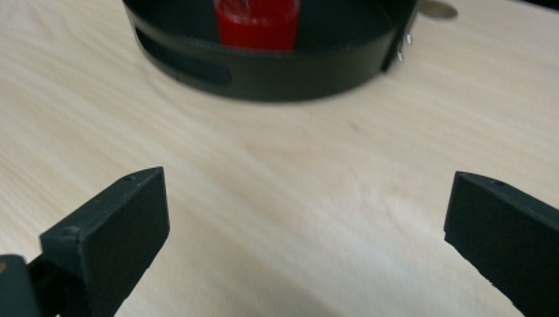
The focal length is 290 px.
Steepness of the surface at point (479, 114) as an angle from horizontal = 0 deg
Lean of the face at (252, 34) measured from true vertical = 5 deg
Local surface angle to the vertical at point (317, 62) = 0 deg
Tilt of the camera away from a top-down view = 36 deg
